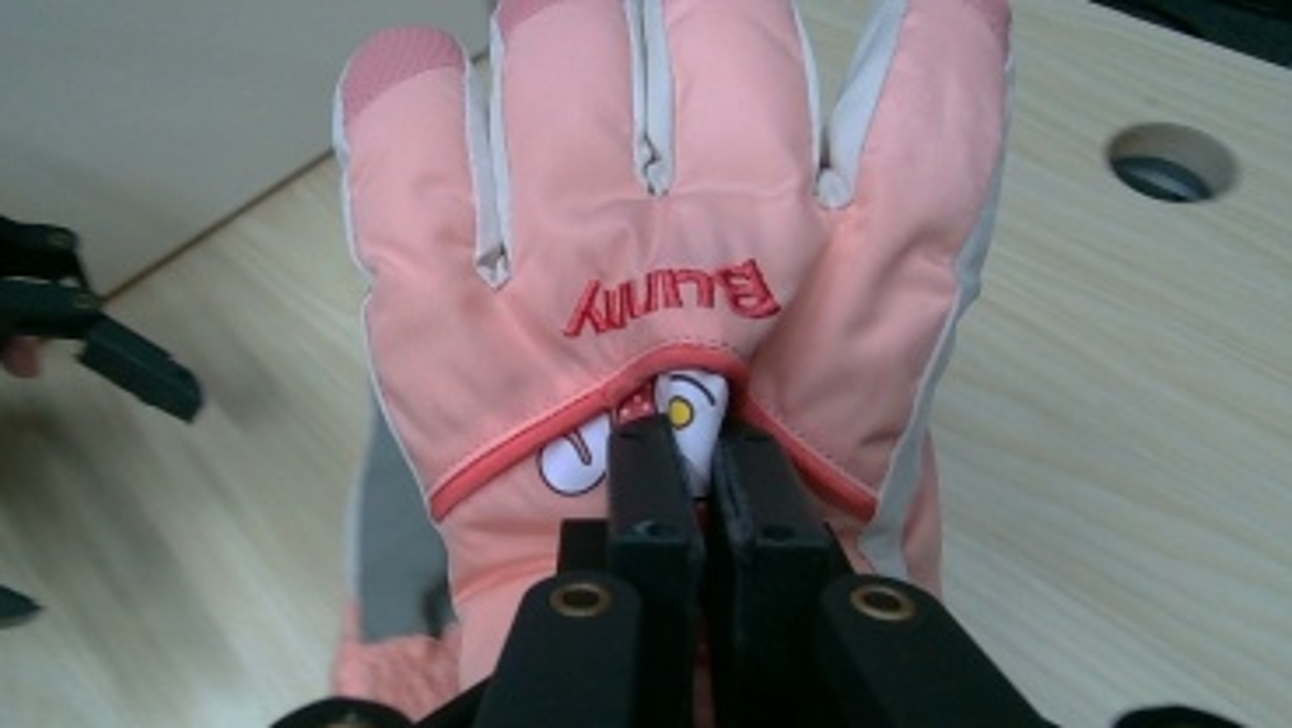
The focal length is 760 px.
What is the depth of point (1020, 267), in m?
0.30
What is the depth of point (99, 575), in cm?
27.2
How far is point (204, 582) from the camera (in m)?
0.27
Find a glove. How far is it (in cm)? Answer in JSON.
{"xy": [631, 239], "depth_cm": 10.9}
